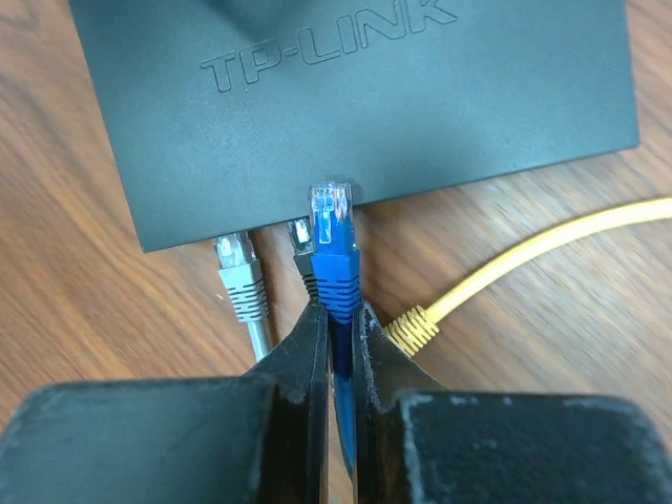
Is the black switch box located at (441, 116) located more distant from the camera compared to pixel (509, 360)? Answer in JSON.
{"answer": false}
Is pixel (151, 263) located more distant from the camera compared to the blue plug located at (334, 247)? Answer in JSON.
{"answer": true}
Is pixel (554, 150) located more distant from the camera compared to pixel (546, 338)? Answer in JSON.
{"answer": false}
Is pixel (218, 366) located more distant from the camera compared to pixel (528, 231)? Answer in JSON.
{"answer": true}
